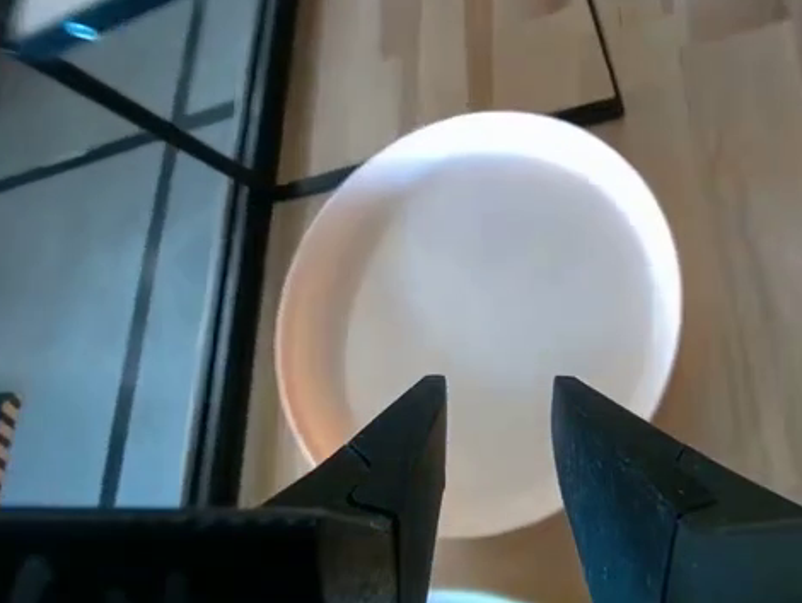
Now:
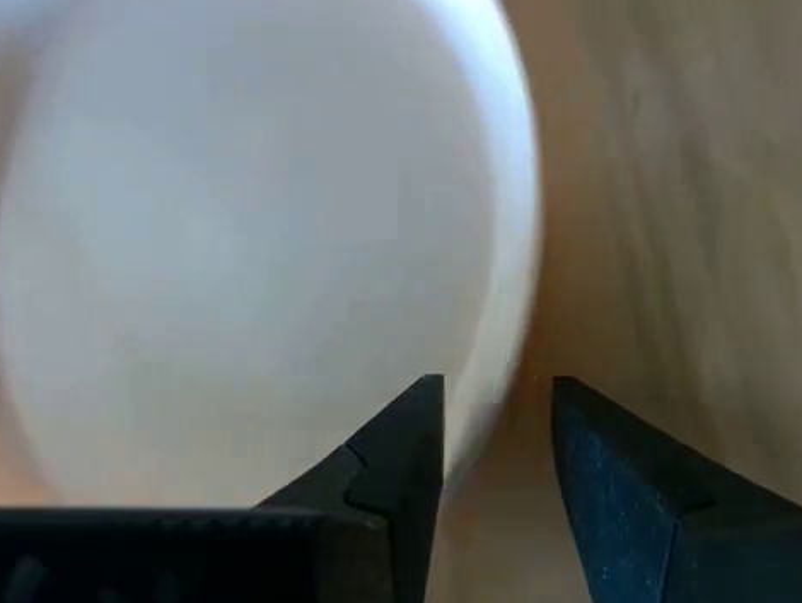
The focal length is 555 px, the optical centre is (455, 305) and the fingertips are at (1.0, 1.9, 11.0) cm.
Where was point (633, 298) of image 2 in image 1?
[732, 396]
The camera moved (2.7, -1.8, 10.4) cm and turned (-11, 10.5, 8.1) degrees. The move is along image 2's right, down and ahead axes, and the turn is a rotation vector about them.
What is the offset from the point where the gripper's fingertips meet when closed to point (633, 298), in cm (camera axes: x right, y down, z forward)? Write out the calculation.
Match in image 1: (732, 396)
Lens distortion: small
Without the rotation = (732, 396) rotated by (11, -10.5, -8.1) degrees = (615, 256)
Parallax in y = 256 - 298 = -42 px
Pixels from centre = 256 - 305 = -49 px
Depth = (focal length × move down - pixels from centre × move ahead) / parallax = (555 × (-1.8) - (-49) × 10.4) / (-42) = (-999 - (-509.6)) / (-42) = -489.4 / (-42) = 11.7 cm
Right of the camera = (x - centre x) × depth / focal length = (633 - 455) × 11.7 / 555 = 3.8 cm
Down from the camera = (y - centre y) × depth / focal length = (298 - 305) × 11.7 / 555 = -0.1 cm
From the fingertips = (right, down, depth) - fingertips = (3.8, -0.1, 11.7) - (1.0, 1.9, 11.0) = (2.8, -2.0, 0.7) cm
Between the fingers? maybe
